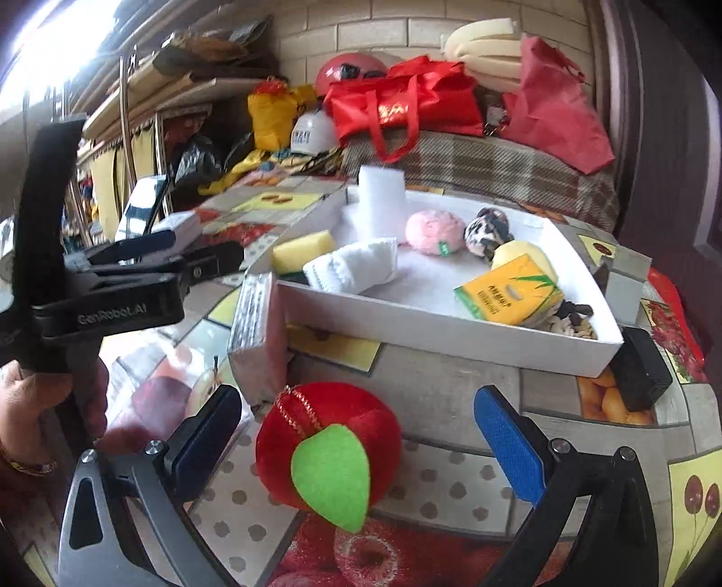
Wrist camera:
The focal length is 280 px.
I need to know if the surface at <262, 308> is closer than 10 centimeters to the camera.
No.
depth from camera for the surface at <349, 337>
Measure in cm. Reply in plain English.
I'd estimate 20.7 centimeters.
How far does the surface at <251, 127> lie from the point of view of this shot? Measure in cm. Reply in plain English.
82.8 centimeters from the camera.
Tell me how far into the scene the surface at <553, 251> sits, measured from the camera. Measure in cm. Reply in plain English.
29.0 centimeters.
